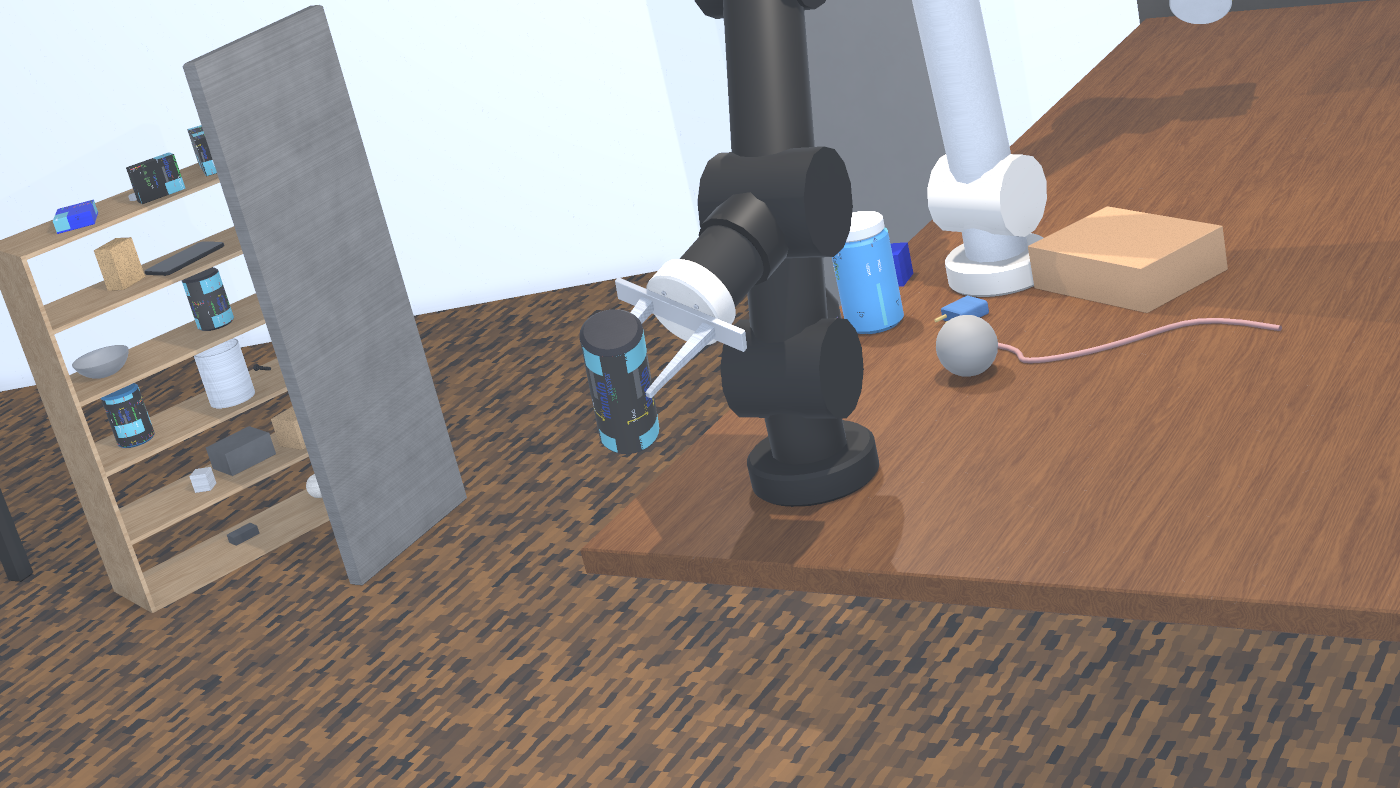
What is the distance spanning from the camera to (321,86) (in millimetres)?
3680

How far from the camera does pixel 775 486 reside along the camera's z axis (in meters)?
1.970

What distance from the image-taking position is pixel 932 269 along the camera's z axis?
98.14 inches

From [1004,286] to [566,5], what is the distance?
2.716 metres

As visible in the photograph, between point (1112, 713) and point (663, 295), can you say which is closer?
point (663, 295)

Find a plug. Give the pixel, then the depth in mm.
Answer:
(964, 308), 2305 mm

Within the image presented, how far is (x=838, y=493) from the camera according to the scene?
1.962m

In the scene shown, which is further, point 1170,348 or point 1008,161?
point 1008,161

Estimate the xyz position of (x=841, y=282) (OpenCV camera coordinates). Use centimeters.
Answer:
(16.5, -13.0, 232.8)

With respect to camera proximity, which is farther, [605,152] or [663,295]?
[605,152]

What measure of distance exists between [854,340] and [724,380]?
0.135m

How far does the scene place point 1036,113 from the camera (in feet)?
16.024

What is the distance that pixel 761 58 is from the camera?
6.027 ft

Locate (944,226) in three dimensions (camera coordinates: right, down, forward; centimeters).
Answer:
(29.3, -20.1, 239.4)

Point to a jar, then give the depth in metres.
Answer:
[868,276], 2.307 metres

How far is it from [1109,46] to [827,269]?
3.599ft

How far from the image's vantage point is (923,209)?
402.6 centimetres

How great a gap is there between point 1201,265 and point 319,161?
6.315ft

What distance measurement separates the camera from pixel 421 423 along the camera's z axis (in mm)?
3944
